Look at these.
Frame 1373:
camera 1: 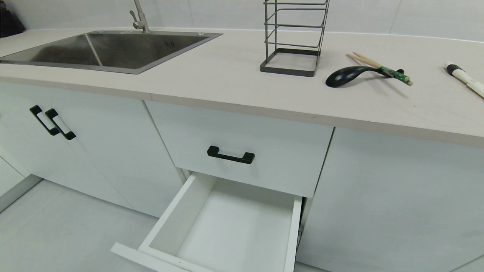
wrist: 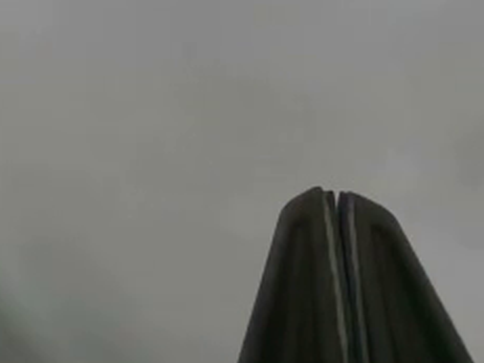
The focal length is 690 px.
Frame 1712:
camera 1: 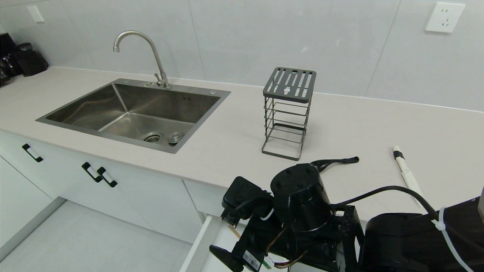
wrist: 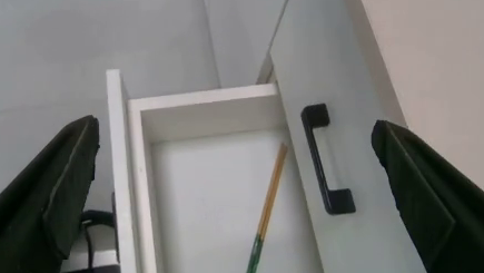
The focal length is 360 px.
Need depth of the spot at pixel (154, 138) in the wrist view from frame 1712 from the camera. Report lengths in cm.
The depth is 58.1cm.
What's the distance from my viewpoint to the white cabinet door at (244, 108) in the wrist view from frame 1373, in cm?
27.7cm.
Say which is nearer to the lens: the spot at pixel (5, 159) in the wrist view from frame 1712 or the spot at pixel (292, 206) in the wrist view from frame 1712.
Should be the spot at pixel (292, 206) in the wrist view from frame 1712.
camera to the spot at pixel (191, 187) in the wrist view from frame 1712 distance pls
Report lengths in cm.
It's 59.2cm away.
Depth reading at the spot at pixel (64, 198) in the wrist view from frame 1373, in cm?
Depth: 36.9cm.
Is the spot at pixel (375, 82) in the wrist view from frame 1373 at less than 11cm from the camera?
Nope
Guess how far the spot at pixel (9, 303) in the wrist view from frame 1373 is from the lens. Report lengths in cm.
48.7cm from the camera.
